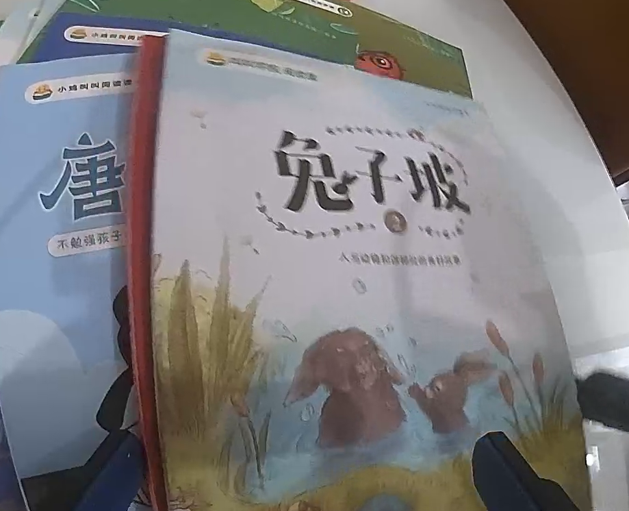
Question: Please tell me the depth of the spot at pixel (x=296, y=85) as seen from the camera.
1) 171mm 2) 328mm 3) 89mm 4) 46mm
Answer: 1)

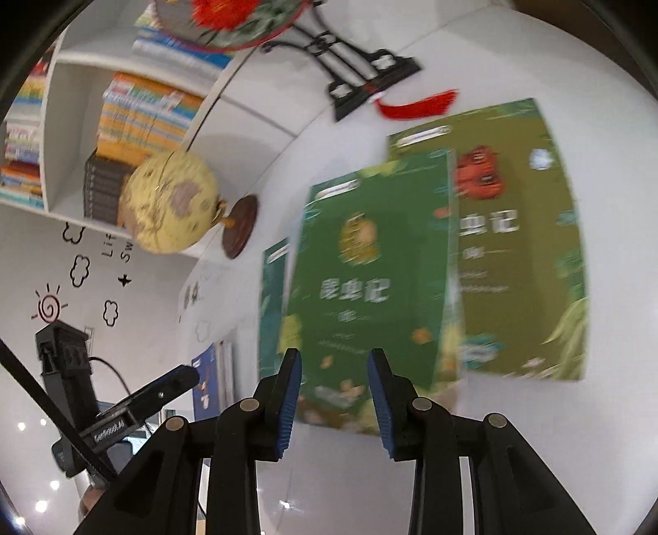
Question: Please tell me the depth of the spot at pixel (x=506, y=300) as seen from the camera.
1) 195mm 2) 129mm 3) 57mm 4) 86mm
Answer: 2)

